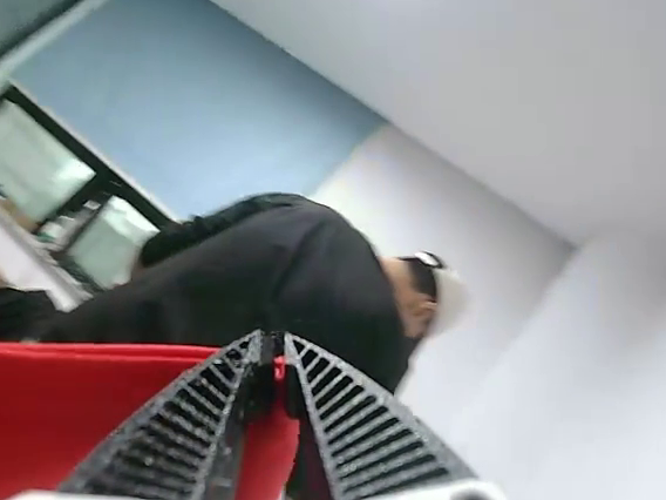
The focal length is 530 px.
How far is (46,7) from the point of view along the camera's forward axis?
8.279ft

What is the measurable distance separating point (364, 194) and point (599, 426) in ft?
4.097

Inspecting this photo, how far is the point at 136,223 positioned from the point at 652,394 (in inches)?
73.41

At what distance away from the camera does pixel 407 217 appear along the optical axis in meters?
2.338

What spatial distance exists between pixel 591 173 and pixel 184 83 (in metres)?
1.799

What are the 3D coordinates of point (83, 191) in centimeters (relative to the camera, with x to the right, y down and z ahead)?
(-102.4, -23.9, 216.0)

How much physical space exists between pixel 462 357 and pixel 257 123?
1.382m

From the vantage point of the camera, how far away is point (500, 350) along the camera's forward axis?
7.080 feet

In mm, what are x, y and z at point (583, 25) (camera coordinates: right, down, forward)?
(706, -635, 1541)

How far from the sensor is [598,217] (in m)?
2.061

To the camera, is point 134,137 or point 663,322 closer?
point 663,322

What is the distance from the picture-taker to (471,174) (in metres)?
2.384

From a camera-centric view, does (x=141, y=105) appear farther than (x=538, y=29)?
Yes

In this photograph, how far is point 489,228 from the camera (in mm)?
2364

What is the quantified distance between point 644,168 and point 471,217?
739mm

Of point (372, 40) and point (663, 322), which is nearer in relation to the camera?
point (663, 322)

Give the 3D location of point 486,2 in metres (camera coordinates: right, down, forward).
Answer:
(0.480, -0.777, 1.705)

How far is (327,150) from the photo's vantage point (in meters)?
2.480

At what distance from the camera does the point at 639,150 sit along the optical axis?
172.0cm

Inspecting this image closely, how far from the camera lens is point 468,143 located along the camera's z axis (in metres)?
2.256

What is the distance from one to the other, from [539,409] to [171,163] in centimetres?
176.2

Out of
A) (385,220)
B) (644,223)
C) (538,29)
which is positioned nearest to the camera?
(538,29)

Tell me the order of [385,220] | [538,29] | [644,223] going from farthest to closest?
[385,220] → [644,223] → [538,29]
